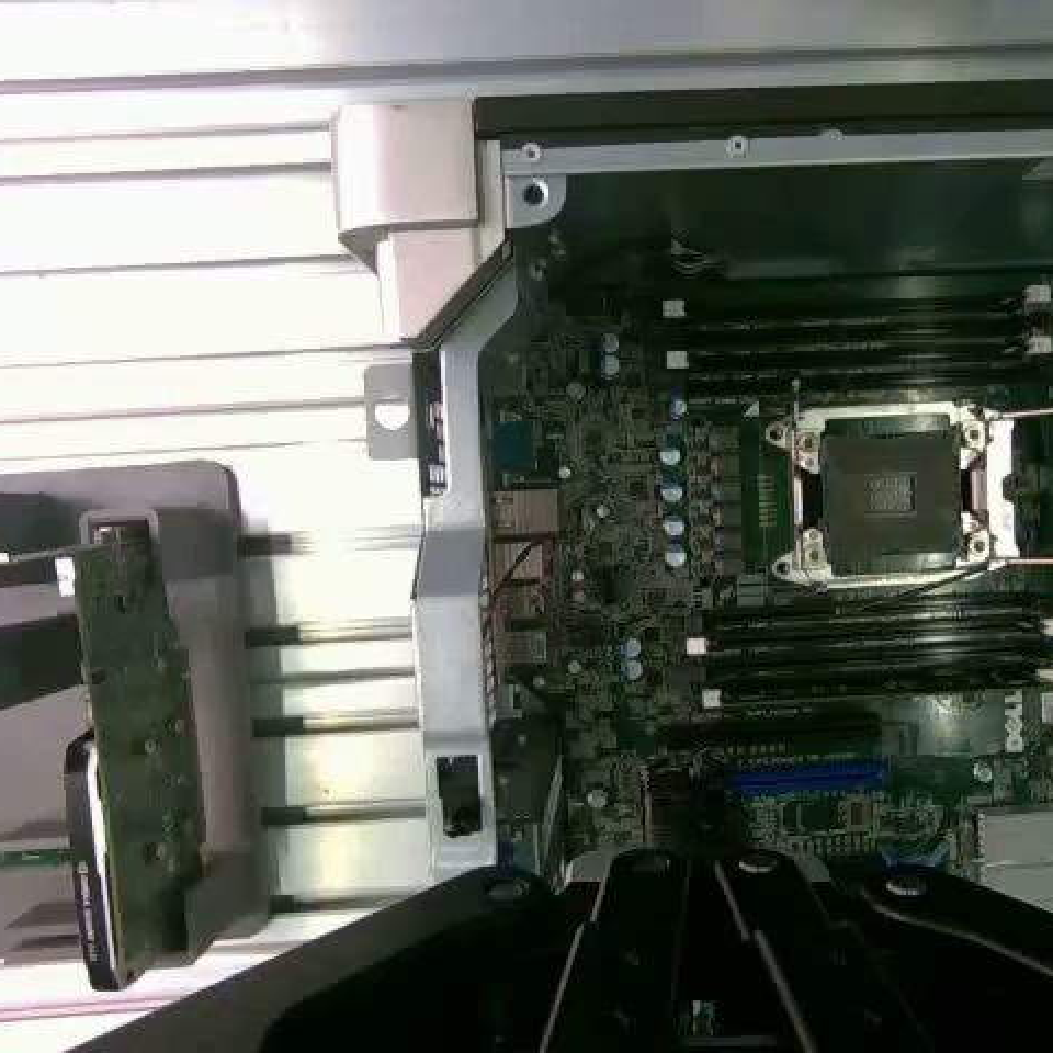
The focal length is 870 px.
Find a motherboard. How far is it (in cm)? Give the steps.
Position in the image: (852, 558)
Edge pixels: (851, 281), (851, 861)
Size in the image = 861 - 281 = 580 px
Actual size: about 24.5 cm
Depth = focal length * actual size / size in the image = 870 * 24.5 / 580 = 36.8 cm
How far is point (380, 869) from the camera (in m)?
0.380
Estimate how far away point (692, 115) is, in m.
0.206
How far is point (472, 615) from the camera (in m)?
0.208
